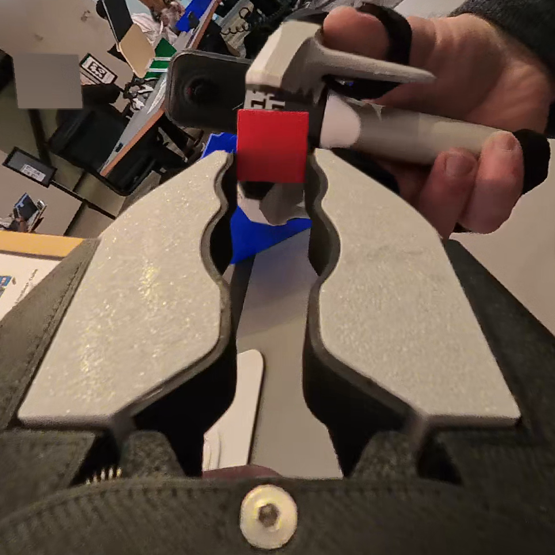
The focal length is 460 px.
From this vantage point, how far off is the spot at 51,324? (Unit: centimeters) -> Close to 7.7 cm.
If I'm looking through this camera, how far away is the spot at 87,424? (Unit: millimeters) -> I'd estimate 66 mm.
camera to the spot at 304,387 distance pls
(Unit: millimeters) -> Its depth is about 84 mm.
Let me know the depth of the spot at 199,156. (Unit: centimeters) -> I'd estimate 376.3 cm.
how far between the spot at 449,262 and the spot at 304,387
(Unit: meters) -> About 0.035 m.
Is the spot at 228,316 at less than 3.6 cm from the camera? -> no
